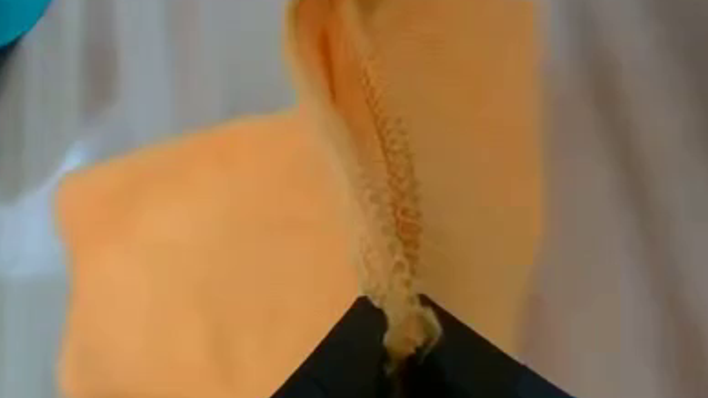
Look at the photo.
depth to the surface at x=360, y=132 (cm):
11.7
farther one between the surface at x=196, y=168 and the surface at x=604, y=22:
surface at x=196, y=168
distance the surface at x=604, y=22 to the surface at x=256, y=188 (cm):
16.3
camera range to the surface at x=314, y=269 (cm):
25.8
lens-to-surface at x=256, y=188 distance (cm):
28.3
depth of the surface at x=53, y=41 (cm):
42.3
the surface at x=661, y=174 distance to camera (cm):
19.6
